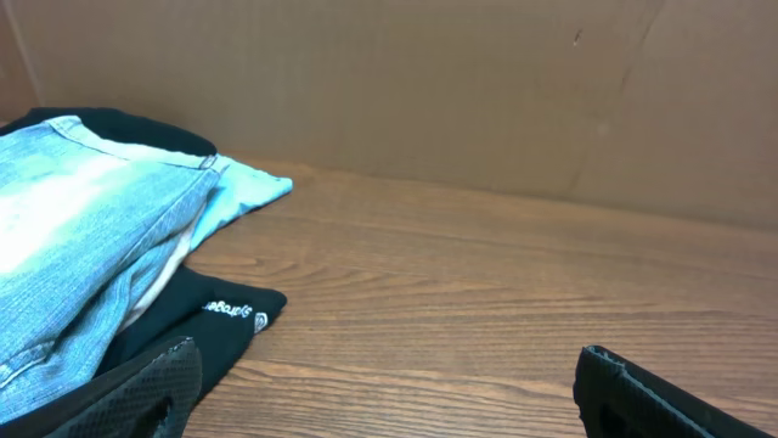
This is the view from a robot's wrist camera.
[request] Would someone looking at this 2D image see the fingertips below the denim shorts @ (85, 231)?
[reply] Yes.
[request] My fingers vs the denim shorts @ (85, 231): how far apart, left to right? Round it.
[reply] Compared with the fingertips, the denim shorts @ (85, 231) sits off to the side by 9 inches left.
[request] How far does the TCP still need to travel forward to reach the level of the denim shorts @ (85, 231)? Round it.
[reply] Depth-wise, along the approach, the denim shorts @ (85, 231) lies in front of the fingers by 7 inches.
